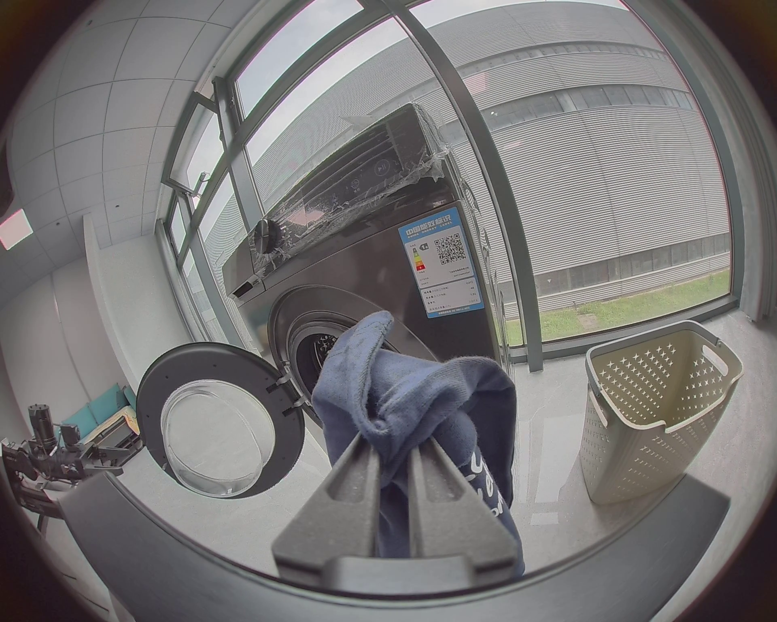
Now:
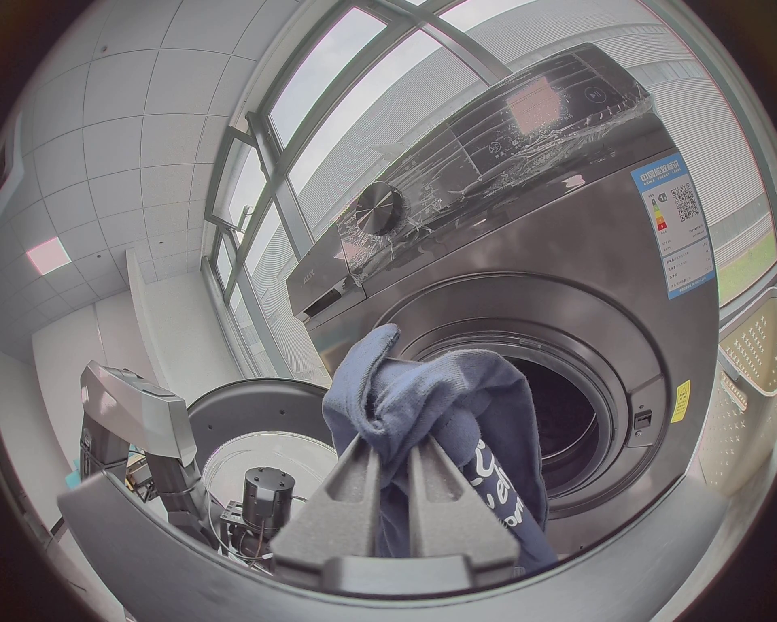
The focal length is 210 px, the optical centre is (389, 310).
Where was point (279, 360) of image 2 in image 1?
[229, 327]
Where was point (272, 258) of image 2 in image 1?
[224, 227]
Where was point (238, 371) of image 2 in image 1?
[189, 336]
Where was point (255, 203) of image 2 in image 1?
[212, 171]
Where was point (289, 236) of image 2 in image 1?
[240, 208]
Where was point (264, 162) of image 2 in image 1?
[223, 131]
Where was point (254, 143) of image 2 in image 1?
[217, 110]
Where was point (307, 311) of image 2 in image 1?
[235, 293]
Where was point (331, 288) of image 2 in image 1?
[246, 281]
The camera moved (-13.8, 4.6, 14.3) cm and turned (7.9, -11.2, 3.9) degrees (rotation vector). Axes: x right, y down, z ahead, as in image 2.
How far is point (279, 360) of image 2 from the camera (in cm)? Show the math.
In image 1: (229, 327)
Lens distortion: too large to triangulate
Depth by eye ~ 232.5 cm
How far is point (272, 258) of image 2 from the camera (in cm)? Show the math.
In image 1: (224, 227)
Lens distortion: too large to triangulate
Depth by eye ~ 188.7 cm
